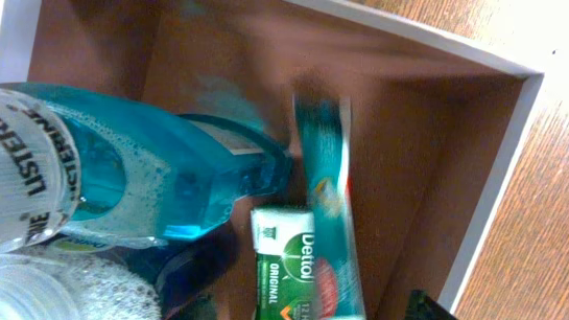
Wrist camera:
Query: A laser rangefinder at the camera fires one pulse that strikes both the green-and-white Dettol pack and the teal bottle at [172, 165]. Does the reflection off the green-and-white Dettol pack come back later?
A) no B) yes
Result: B)
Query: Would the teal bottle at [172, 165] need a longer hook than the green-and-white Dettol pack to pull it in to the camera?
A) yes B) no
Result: B)
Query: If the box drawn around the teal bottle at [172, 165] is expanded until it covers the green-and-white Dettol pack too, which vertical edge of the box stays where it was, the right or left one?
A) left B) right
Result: A)
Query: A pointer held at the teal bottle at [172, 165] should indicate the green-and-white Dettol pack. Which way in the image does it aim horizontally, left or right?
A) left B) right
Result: B)
